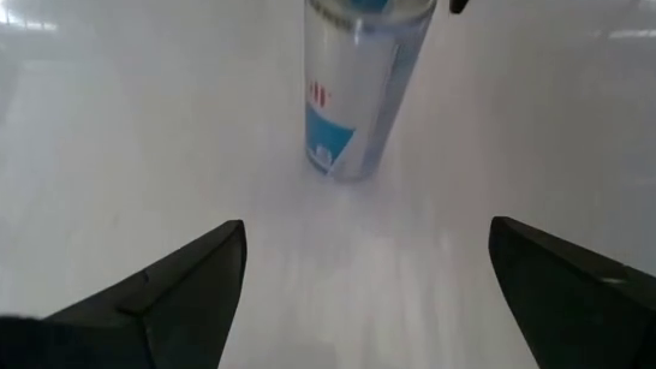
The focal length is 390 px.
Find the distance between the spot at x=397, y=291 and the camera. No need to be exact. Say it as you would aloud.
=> Two hundred twenty-nine millimetres.
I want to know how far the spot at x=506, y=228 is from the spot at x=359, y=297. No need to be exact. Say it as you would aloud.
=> One hundred thirty-nine millimetres.
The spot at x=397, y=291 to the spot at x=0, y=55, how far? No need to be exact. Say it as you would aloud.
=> Three hundred twenty-five millimetres.
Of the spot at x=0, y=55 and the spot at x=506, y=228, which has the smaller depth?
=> The spot at x=506, y=228.
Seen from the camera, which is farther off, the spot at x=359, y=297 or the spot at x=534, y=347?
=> The spot at x=359, y=297.
